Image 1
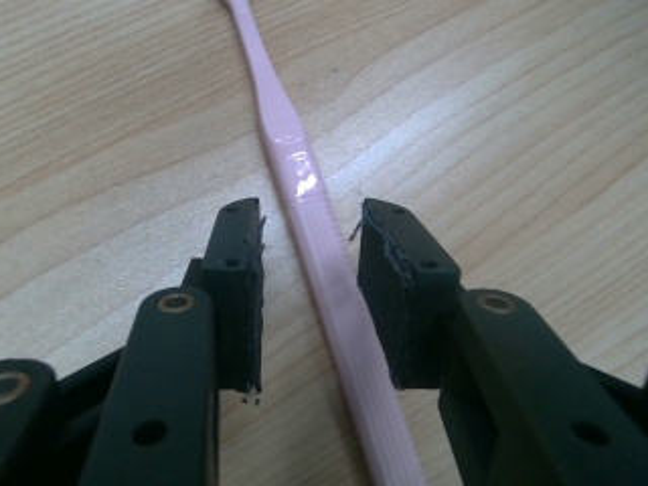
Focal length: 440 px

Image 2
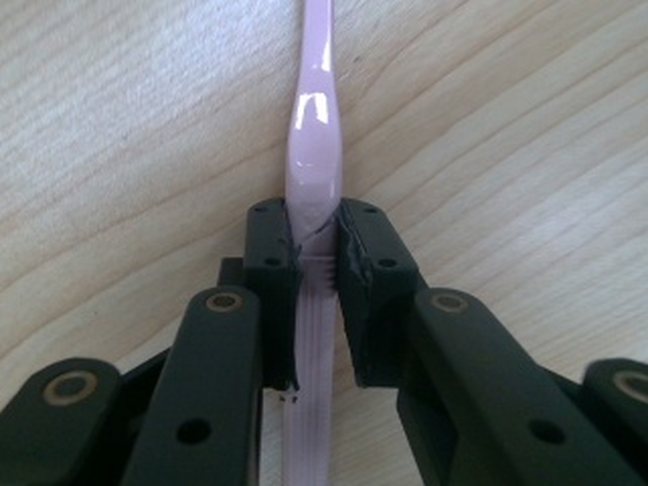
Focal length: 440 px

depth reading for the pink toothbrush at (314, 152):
9.0 centimeters
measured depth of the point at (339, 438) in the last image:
13.4 centimeters
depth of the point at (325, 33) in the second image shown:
9.3 centimeters
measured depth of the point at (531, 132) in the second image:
11.6 centimeters
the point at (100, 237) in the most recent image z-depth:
10.7 centimeters
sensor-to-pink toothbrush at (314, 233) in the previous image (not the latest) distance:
12.4 centimeters
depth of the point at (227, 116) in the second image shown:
10.4 centimeters
